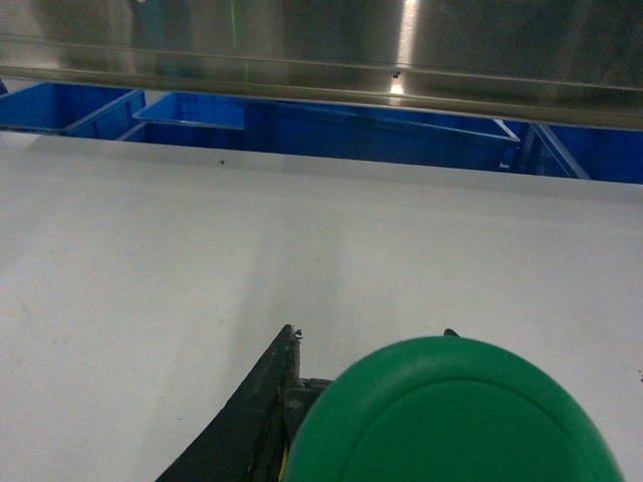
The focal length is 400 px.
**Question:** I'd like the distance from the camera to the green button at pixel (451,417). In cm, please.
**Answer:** 6.8

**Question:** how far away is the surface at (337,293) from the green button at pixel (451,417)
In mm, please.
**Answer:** 237

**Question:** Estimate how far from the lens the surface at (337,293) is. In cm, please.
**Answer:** 30.4

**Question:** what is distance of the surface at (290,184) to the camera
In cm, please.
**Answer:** 39.8

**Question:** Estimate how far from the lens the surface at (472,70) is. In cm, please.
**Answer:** 32.4

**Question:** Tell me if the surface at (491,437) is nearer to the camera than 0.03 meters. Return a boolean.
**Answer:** False

